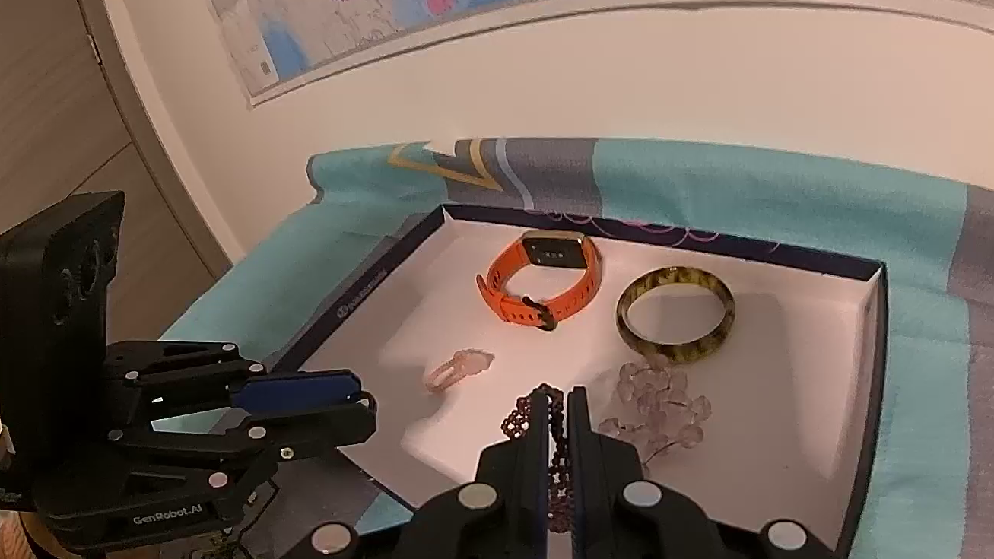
> Planning a pinch grasp: is the orange smartwatch narrower than the 4.3cm finger gap?
Nope
> Find the distance between the orange smartwatch and the camera. Reply in plain English.
From the lens, the orange smartwatch is about 27.8cm away.
